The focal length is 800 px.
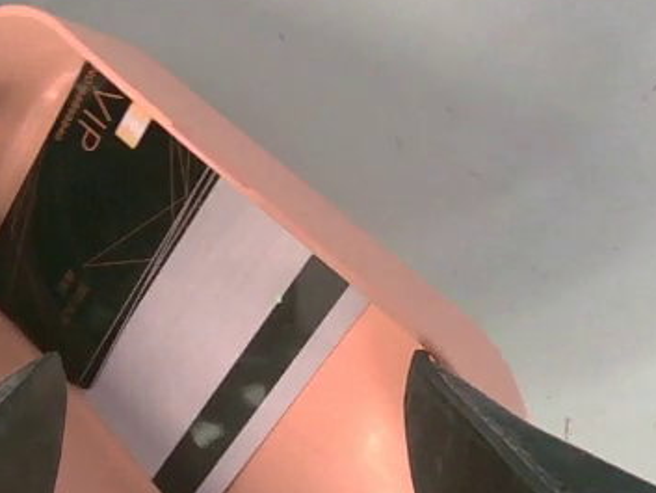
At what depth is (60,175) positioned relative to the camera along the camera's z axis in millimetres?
236

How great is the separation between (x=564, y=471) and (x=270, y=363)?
11.7cm

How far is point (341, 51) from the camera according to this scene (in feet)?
0.77

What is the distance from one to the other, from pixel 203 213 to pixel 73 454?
75mm

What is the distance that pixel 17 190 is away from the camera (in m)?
0.24

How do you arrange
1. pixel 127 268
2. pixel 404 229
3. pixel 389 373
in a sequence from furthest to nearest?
1. pixel 404 229
2. pixel 127 268
3. pixel 389 373

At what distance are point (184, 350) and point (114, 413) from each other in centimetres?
2.8

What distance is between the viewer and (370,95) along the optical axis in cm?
23.7

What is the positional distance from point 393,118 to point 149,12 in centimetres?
7.9

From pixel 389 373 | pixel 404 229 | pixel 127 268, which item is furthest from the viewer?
pixel 404 229

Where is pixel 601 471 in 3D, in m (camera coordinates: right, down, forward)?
(0.031, 0.026, 0.096)

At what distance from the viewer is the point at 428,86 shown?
0.770 feet

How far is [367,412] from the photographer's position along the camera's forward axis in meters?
0.19

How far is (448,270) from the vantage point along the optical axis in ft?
0.81

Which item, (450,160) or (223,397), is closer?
(223,397)

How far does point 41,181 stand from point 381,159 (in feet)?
0.34

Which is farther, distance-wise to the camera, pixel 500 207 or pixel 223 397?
pixel 500 207

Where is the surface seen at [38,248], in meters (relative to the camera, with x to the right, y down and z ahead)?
(-0.089, 0.000, 0.237)

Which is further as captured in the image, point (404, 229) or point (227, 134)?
point (404, 229)

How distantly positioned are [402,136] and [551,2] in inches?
2.07

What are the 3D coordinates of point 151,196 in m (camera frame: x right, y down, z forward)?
(-0.050, -0.014, 0.222)

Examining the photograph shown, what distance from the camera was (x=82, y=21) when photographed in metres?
0.24

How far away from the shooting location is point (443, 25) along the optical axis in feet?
0.76
